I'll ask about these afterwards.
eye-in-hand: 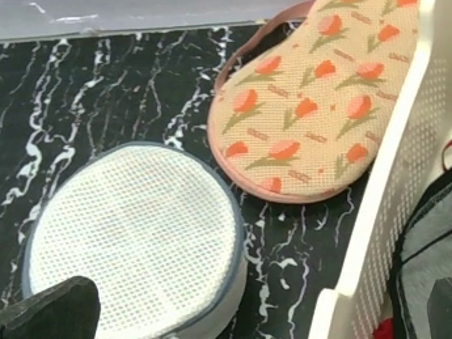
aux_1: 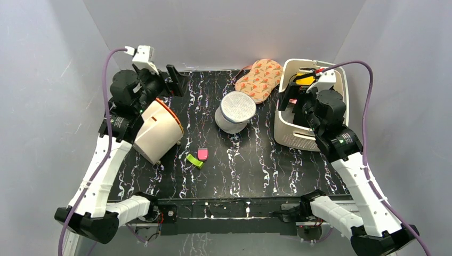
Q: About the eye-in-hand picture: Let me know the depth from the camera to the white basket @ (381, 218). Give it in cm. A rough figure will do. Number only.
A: 36
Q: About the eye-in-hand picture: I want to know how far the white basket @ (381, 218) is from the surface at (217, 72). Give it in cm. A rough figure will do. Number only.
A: 35
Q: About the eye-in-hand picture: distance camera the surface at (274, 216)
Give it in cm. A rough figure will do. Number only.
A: 54
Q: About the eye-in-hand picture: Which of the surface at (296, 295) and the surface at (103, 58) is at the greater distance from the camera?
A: surface at (103, 58)
